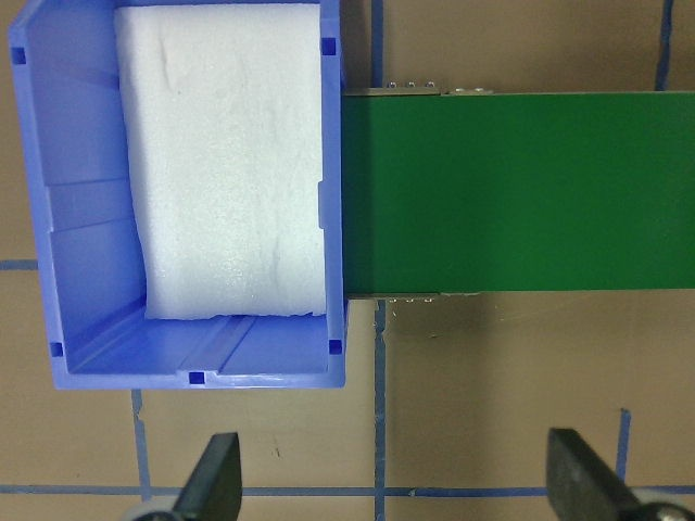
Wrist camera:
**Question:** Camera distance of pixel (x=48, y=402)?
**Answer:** 50.3 centimeters.

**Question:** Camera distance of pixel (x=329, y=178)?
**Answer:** 31.6 centimeters.

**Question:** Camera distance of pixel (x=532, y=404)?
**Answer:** 49.2 centimeters.

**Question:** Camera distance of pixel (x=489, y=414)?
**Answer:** 49.5 centimeters.

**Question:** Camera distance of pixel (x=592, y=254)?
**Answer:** 39.0 centimeters.

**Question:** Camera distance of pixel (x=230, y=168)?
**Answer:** 41.8 centimeters.

